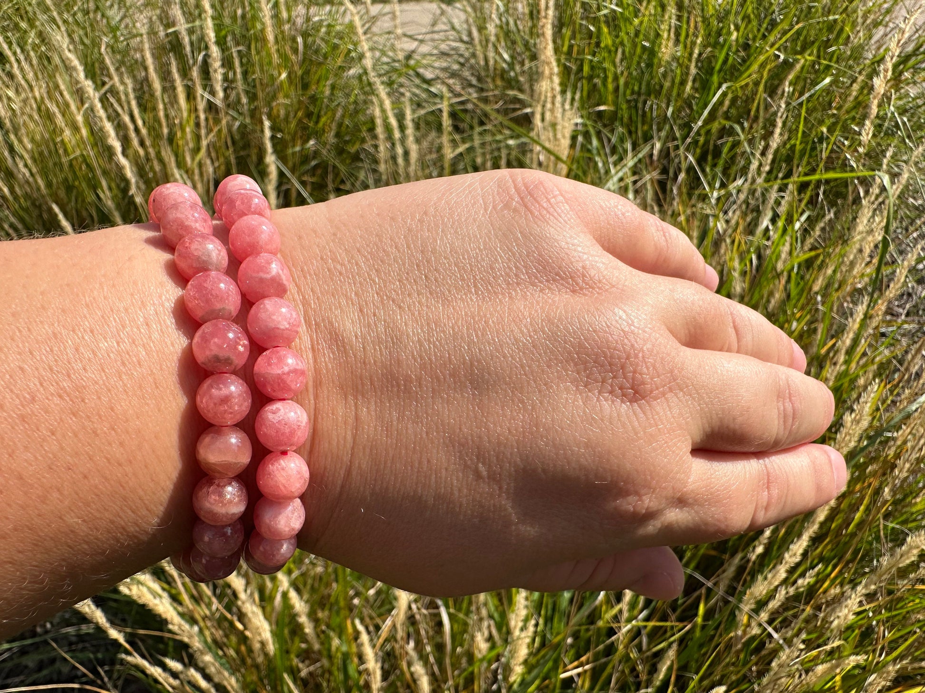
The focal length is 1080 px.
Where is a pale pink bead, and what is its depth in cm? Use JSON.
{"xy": [220, 346], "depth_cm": 16.6}
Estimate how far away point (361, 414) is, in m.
0.178
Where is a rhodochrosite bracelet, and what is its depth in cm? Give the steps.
Location: (228, 385)
Edge pixels: (223, 180), (256, 571)
Span in pixels = sqrt((256 - 223)^2 + (571 - 180)^2) = 392 px
Real span: about 6.2 cm
Distance = focal length * real span / span in pixels = 1080 * 6.2 / 392 = 17.1 cm
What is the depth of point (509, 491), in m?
0.177
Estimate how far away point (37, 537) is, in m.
0.163
